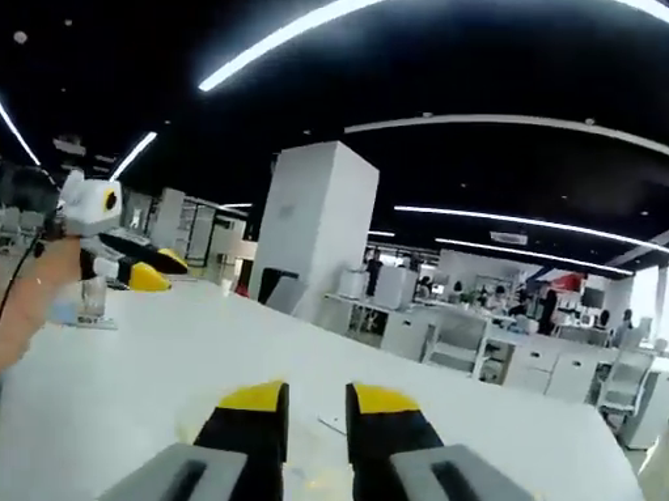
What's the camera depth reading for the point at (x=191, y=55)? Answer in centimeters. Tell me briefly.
Around 209.1 cm.

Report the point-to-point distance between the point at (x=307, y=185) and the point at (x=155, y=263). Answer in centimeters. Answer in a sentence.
It's about 322.8 cm.

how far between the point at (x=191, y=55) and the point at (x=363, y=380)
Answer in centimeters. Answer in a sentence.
The distance is about 321.5 cm.

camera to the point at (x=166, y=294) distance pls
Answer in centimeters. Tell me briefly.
Roughly 114.0 cm.

